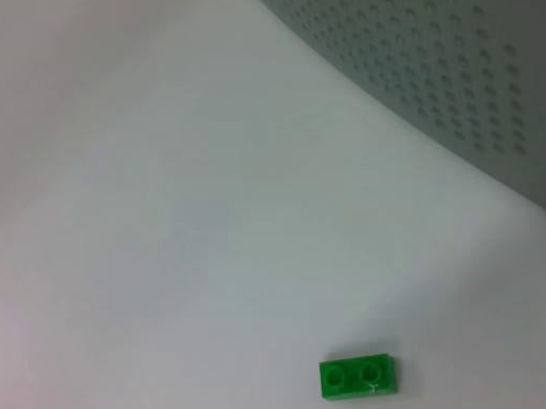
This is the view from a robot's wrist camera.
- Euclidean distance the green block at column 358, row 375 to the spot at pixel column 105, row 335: 14 cm.
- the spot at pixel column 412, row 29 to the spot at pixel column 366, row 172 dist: 11 cm.
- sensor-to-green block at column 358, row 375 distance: 28 cm.
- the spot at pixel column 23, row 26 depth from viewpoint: 47 cm.
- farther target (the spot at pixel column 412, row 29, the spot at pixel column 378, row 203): The spot at pixel column 378, row 203.
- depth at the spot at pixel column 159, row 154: 38 cm.
